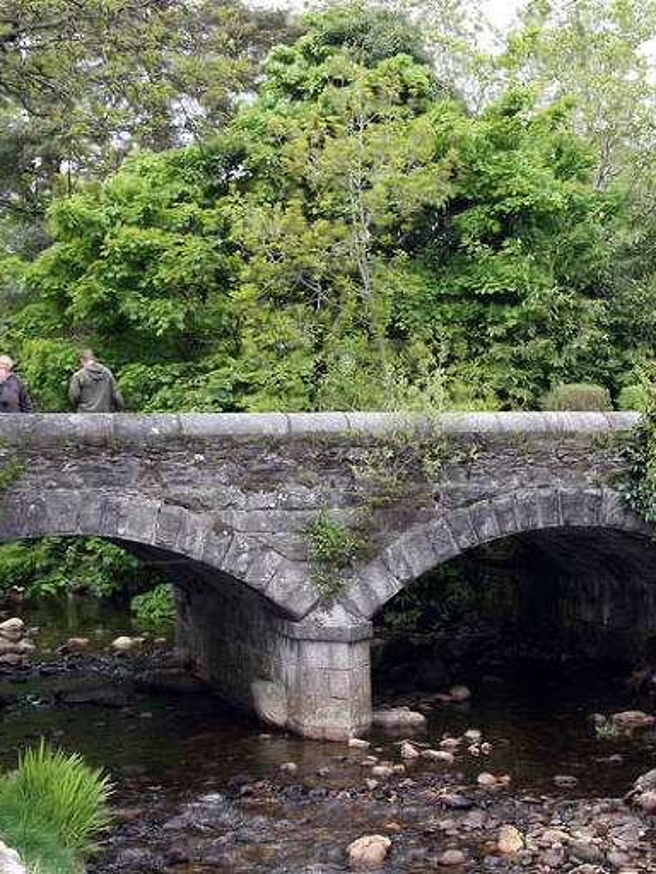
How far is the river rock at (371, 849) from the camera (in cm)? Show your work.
Opposite edges: (345, 850), (391, 850)
True size ≈ 29.8 cm
Size in the image = 391 - 345 = 46 px
Focal length ≈ 1080 px
Distance = focal length * true size / size in the image = 1080 * 29.8 / 46 = 699.7 cm
